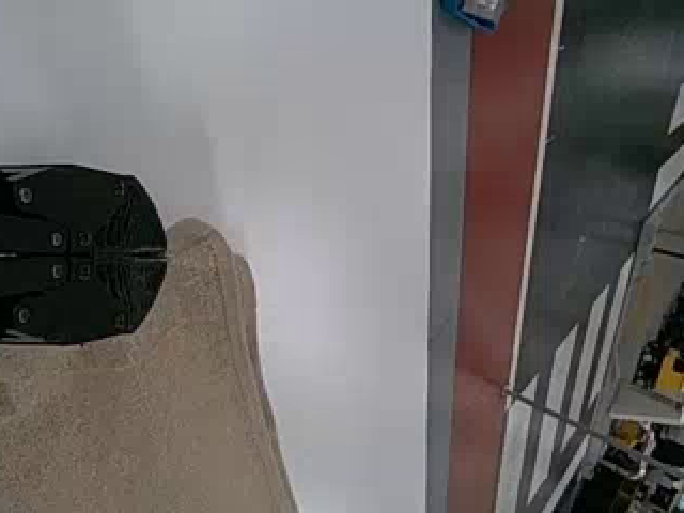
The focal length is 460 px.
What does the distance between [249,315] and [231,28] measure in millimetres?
178

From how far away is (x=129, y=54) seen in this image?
229mm

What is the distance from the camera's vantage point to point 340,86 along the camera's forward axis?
1.124 feet

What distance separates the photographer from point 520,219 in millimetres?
2817

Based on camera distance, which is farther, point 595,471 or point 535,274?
point 595,471

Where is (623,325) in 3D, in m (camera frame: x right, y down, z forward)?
(3.747, 0.929, 6.321)

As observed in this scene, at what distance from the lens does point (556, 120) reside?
2.826m

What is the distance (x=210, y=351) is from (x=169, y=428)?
0.053 metres

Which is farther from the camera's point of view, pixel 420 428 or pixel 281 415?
pixel 420 428

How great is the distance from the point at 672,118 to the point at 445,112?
4.810 metres

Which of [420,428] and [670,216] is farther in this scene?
[670,216]

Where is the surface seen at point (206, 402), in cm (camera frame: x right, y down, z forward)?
(-8.9, 9.6, 29.9)

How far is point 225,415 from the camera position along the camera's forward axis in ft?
1.026

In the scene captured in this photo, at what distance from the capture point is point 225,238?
0.994 ft

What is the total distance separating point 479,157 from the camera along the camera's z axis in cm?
222.6

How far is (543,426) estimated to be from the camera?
15.100ft

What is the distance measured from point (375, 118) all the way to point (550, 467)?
6106 millimetres

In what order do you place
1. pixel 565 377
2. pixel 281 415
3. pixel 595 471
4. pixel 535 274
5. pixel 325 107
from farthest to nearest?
pixel 595 471 → pixel 565 377 → pixel 535 274 → pixel 281 415 → pixel 325 107

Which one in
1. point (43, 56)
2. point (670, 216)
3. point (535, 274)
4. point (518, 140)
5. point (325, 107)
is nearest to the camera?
point (43, 56)

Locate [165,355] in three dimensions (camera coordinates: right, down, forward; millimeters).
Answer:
(-105, 59, 270)

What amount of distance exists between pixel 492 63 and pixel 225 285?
214.5cm

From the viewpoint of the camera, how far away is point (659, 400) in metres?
6.577

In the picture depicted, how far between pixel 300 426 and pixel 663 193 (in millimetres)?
7250
